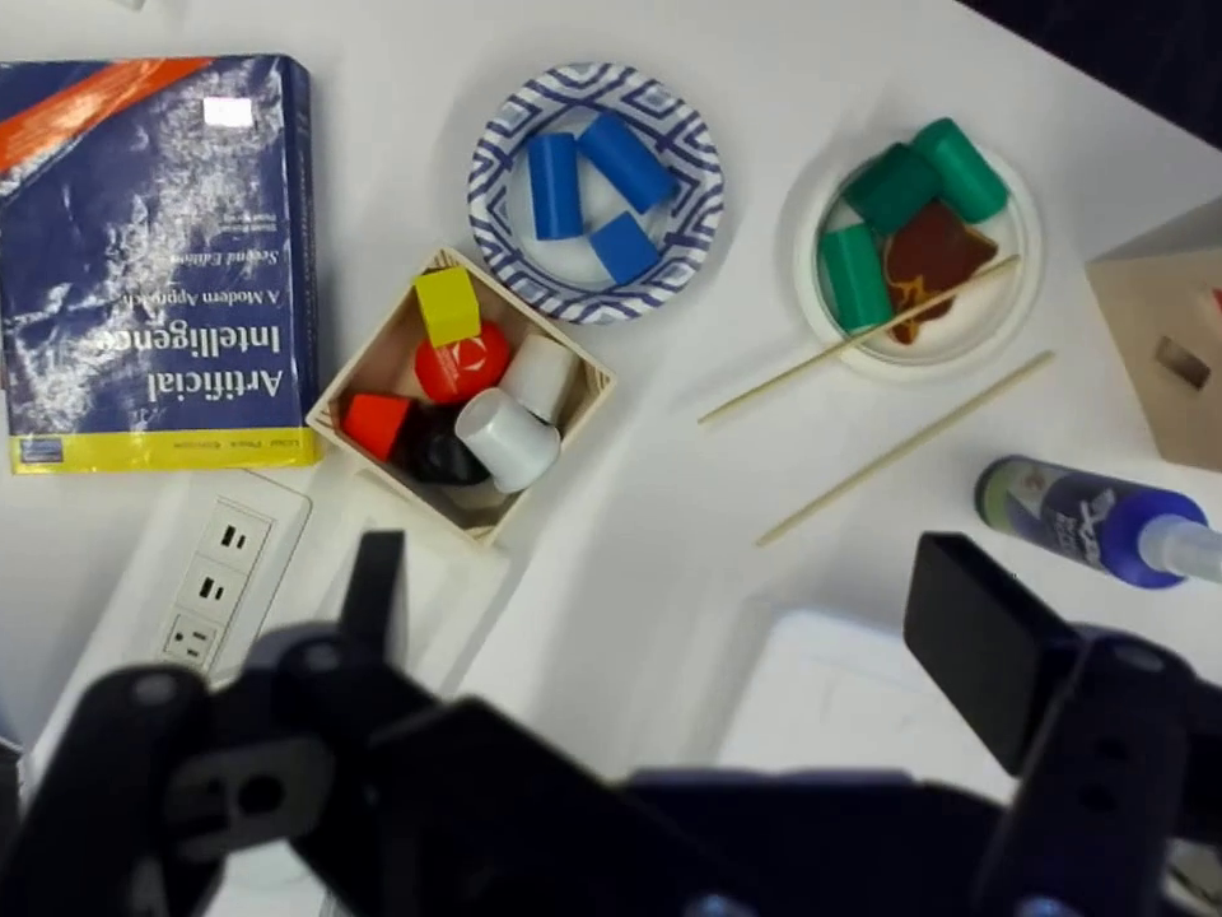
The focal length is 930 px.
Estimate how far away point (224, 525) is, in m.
0.623
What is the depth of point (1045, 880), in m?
0.072
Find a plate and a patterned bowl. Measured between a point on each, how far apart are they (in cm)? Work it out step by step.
Plate: pixel (1020, 275), depth ~ 57.9 cm
Patterned bowl: pixel (702, 191), depth ~ 56.0 cm
Difference across the image ~ 20.7 cm
Depth difference = 57.9 - 56.0 = 1.9 cm
Total distance = sqrt(difference across the image**2 + depth difference**2) = sqrt(20.7**2 + 1.9**2) = 20.8 cm
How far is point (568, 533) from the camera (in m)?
0.624
